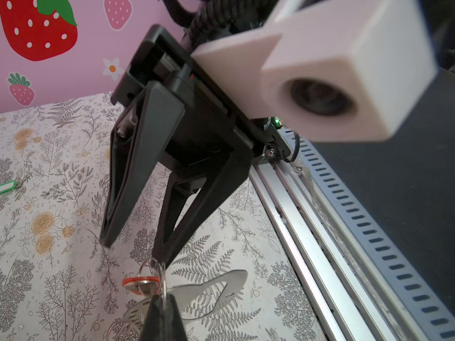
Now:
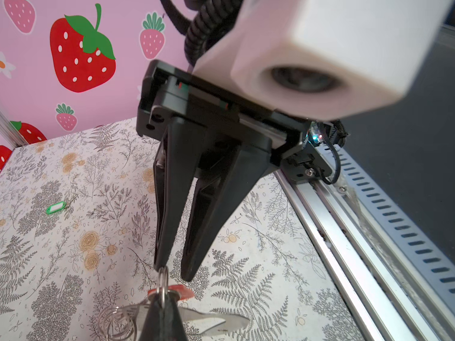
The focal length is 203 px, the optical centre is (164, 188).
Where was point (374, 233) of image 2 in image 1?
[324, 209]
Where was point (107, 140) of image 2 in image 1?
[68, 116]
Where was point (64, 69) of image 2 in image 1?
[16, 31]
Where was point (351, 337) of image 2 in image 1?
[299, 305]
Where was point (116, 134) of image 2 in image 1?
[78, 110]
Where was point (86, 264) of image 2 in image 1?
[38, 248]
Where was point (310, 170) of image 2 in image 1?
[271, 150]
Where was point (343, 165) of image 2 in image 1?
[301, 147]
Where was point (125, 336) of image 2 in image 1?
[79, 320]
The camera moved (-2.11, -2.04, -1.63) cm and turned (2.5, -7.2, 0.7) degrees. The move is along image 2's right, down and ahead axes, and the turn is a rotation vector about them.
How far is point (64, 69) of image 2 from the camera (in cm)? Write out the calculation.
In image 1: (16, 31)
Lens distortion: small, but non-square pixels can throw off triangulation
Depth ≈ 57.5 cm
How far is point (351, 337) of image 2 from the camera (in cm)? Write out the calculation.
In image 1: (299, 305)
Lens distortion: small, but non-square pixels can throw off triangulation
Depth ≈ 23.1 cm
